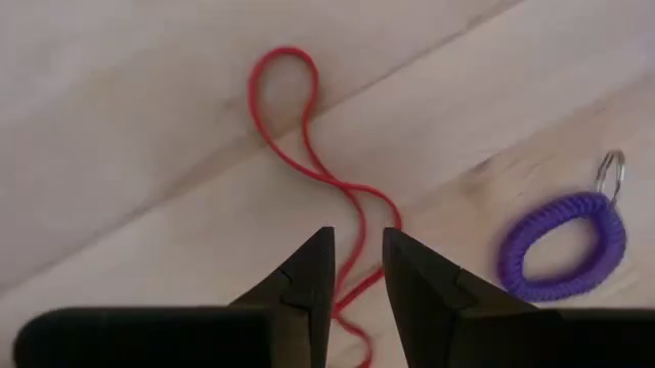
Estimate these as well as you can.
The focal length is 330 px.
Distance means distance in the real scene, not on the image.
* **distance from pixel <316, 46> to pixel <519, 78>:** 7 cm.
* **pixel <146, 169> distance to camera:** 11 cm.
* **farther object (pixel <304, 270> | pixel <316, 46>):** Pixel <316, 46>.
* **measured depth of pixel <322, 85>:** 11 cm.
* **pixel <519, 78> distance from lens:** 12 cm.
